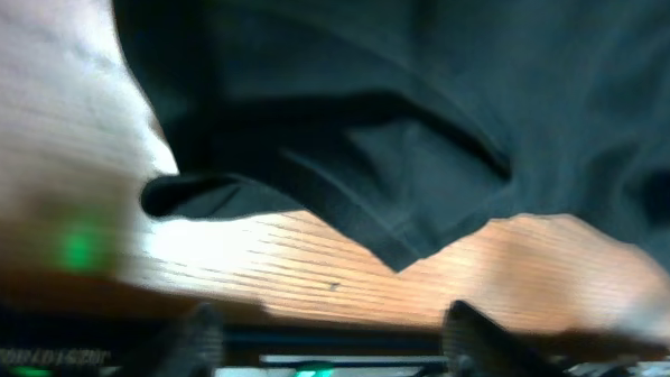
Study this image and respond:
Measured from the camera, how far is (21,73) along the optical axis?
10.5 centimetres

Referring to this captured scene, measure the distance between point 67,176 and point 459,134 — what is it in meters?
0.154

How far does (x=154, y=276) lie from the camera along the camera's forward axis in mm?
166

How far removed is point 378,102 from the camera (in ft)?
0.463

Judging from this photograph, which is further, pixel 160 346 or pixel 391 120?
pixel 391 120

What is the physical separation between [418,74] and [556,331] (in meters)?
0.334

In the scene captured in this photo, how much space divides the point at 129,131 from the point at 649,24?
0.212 meters

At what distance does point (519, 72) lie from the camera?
0.502 ft

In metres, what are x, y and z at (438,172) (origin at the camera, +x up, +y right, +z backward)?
(0.007, 0.046, -0.161)

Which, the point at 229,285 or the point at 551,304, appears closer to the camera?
the point at 229,285

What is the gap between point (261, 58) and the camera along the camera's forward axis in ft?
0.394

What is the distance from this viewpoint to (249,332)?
0.676 ft

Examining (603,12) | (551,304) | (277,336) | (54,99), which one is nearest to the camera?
(54,99)

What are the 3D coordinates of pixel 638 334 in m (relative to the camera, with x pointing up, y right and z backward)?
(-0.176, 0.365, -0.434)

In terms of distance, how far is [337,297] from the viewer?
8.50 inches

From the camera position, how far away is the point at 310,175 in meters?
0.127

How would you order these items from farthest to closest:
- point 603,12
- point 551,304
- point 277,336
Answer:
point 551,304, point 277,336, point 603,12

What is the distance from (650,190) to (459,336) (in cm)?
22.4

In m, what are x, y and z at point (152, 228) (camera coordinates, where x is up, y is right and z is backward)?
(-0.017, -0.076, -0.150)

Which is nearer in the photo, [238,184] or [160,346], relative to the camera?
[160,346]

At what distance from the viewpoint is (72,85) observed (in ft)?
0.362

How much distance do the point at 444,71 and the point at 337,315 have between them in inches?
6.18

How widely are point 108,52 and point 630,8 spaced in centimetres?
19.2
